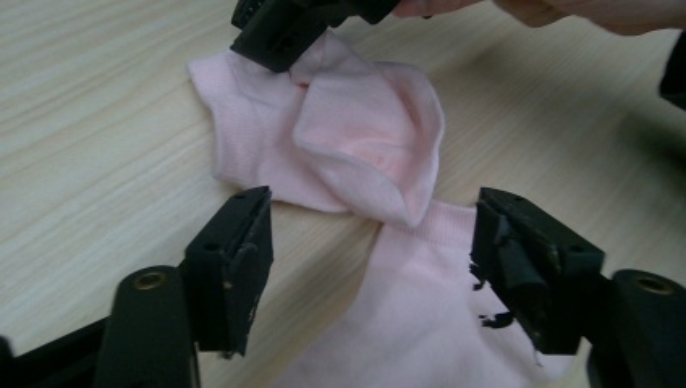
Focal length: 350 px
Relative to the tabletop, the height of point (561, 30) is 0.0 cm.
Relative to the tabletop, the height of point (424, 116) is 1.5 cm.
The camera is 14.3 cm above the tabletop.
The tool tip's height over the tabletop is 4.0 cm.
